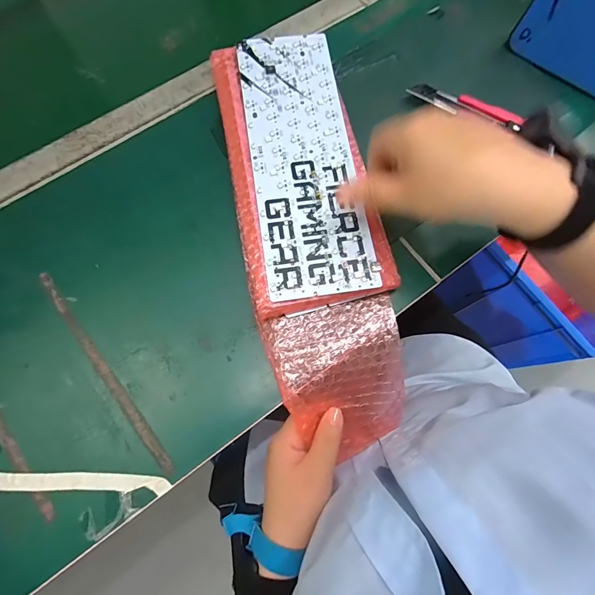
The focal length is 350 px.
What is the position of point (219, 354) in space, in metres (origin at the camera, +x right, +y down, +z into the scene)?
(-0.066, 0.049, 0.300)

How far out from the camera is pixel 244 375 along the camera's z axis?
296 millimetres

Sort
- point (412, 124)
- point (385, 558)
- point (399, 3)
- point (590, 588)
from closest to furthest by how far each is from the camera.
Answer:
point (590, 588)
point (385, 558)
point (412, 124)
point (399, 3)

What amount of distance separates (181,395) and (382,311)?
0.183 m

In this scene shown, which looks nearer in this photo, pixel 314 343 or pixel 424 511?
pixel 424 511

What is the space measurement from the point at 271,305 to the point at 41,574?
0.252 metres

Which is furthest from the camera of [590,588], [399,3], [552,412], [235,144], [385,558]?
[399,3]

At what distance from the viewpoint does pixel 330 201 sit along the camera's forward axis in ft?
1.043

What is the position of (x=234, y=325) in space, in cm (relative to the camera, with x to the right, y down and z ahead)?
(-5.4, 2.4, 30.6)

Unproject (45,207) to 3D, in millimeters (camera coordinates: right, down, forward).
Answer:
(-234, -84, 329)

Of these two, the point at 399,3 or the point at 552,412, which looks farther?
the point at 399,3

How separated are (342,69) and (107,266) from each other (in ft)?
1.035

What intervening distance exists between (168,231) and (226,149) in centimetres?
10.0

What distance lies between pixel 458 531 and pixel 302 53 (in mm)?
417

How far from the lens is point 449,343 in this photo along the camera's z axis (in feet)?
1.730

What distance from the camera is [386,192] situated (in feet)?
0.847

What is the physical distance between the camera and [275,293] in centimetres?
29.0

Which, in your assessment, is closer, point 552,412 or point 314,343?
point 552,412

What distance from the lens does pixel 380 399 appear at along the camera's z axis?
309 mm

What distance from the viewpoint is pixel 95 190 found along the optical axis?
333 millimetres

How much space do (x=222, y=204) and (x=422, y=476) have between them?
0.272m

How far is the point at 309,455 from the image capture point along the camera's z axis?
0.288m

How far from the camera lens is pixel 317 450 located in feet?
0.952
